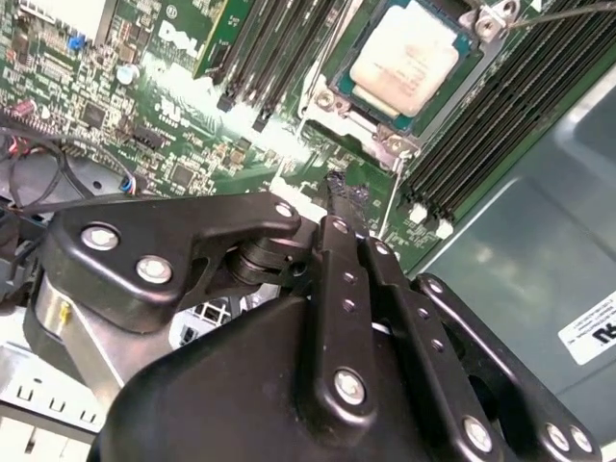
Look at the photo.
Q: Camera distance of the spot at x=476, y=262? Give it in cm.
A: 21.5
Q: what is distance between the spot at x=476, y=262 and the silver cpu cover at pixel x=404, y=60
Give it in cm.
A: 11.6
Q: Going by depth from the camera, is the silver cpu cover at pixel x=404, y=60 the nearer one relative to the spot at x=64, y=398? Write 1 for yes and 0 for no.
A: 1
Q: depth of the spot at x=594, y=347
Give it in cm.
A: 13.8
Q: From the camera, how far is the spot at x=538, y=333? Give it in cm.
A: 16.0
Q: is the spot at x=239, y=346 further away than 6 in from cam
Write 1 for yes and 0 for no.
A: 0
